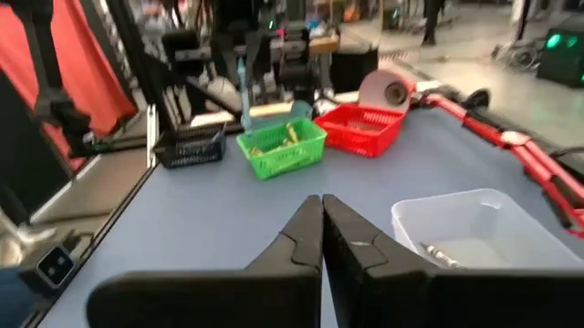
How wide must the gripper open to fit around the red basket @ (371, 138) (inches)?
To fit around the red basket @ (371, 138), the fingers should spread 6.2in.

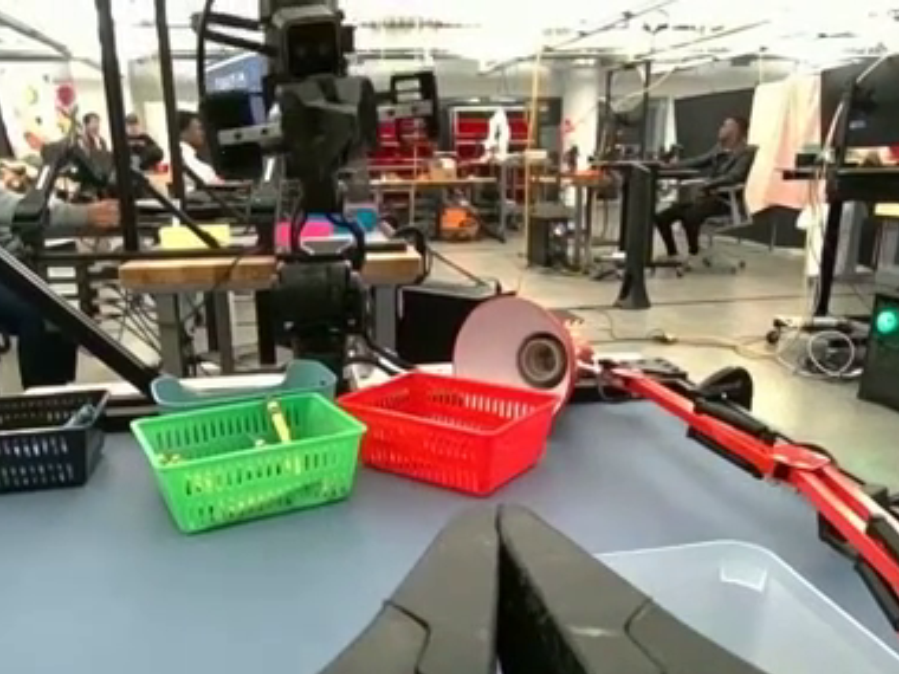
How wide must the gripper open to fit around the green basket @ (233, 481) (inches)?
To fit around the green basket @ (233, 481), the fingers should spread 5.5in.

